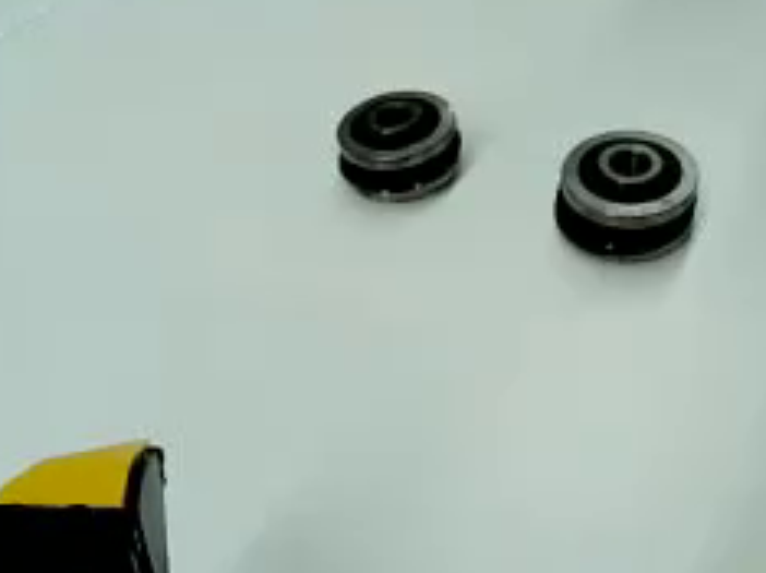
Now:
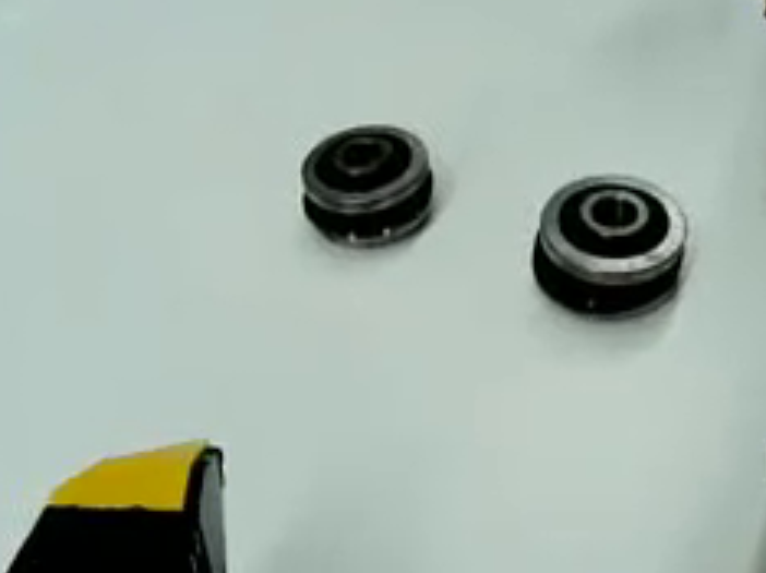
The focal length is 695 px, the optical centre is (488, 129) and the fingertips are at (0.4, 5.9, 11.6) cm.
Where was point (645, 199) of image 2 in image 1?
[658, 150]
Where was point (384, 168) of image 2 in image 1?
[415, 128]
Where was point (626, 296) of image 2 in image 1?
[643, 239]
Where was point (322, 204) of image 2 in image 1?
[357, 162]
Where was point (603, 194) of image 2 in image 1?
[620, 147]
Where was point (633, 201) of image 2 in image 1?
[647, 152]
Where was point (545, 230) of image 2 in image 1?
[566, 181]
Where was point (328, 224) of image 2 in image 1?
[363, 181]
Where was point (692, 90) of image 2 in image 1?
[707, 49]
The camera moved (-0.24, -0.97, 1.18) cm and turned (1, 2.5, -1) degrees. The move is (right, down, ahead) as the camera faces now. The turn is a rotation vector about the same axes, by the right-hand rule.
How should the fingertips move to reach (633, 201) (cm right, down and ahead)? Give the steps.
In image 1: (647, 152)
Lens distortion: small
Without the rotation = (647, 152) rotated by (-1, -2.5, 1) degrees = (615, 166)
Shift in y = 166 - 201 = -35 px
Pixels from centre = 166 - 129 = 37 px
Depth = (focal length · move down - pixels from centre · move ahead) / shift = (695 · (-0.97) - 37 · 1.18) / (-35) = (-674.15 - 43.66) / (-35) = -717.81 / (-35) = 20.5 cm
Right of the camera = (x - centre x) · depth / focal length = (633 - 488) · 20.5 / 695 = 4.3 cm
Down from the camera = (y - centre y) · depth / focal length = (201 - 129) · 20.5 / 695 = 2.1 cm
Offset = (right, down, depth) - fingertips = (4.3, 2.1, 20.5) - (0.4, 5.9, 11.6) = (3.9, -3.8, 8.9) cm
Between the fingers? no
